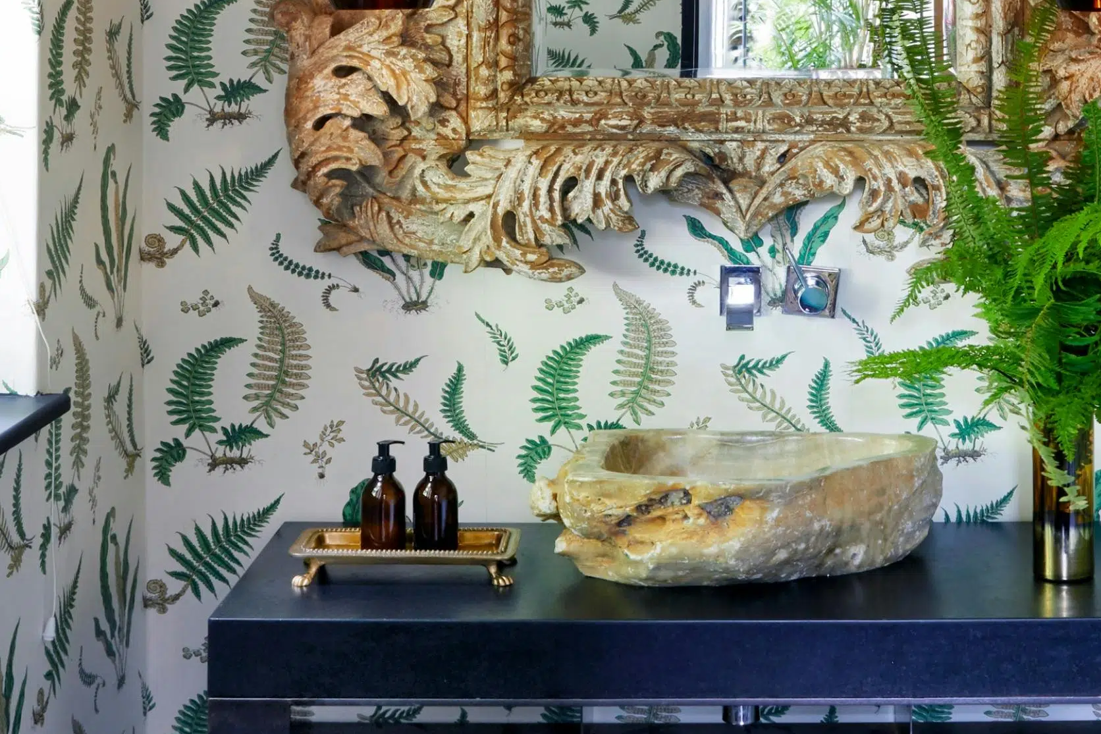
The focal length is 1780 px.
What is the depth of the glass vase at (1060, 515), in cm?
213.5
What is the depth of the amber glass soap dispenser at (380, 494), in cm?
218.2
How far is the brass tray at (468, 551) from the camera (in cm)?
216.0
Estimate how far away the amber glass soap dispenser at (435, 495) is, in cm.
218.6
